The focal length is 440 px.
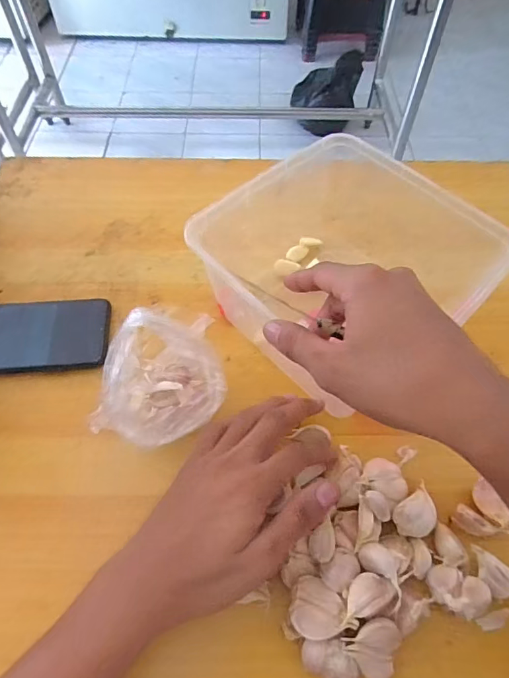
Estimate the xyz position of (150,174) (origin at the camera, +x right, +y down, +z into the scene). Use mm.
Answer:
(-128, -202, 543)

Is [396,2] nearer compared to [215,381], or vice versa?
[215,381]

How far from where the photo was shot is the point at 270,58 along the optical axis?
2.05 meters

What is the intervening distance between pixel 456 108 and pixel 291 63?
786 millimetres

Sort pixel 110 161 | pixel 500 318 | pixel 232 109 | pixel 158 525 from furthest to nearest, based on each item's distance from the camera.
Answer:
pixel 232 109 → pixel 110 161 → pixel 500 318 → pixel 158 525

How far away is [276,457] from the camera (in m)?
0.30

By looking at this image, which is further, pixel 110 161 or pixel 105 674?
pixel 110 161

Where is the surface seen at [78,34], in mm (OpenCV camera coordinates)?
(-885, -1535, 2231)

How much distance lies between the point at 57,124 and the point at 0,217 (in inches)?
61.95

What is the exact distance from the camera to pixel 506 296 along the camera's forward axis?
45.6 cm

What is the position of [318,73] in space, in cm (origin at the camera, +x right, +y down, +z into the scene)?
(25.3, -104.1, 173.5)

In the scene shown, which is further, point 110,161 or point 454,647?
point 110,161

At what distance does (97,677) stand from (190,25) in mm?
2527

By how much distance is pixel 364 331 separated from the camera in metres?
0.23

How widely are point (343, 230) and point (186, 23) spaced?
2.18m

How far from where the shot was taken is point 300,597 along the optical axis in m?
0.28

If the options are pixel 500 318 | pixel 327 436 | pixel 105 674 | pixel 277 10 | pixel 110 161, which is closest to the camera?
pixel 105 674

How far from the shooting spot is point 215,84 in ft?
6.33

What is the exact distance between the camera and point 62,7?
2092 mm

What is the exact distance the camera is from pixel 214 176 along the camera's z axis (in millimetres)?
547

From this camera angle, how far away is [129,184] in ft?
1.73

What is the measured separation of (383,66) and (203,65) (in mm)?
872

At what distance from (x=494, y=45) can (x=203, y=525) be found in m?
2.70
